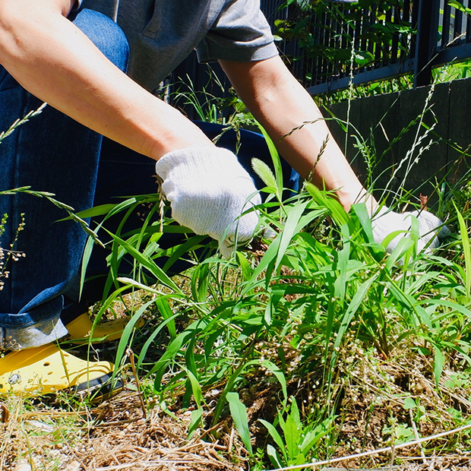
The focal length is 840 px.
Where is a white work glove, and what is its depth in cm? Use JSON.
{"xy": [210, 194], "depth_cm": 102.2}
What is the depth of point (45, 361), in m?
1.16
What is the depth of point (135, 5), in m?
1.39
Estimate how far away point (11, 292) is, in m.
1.16
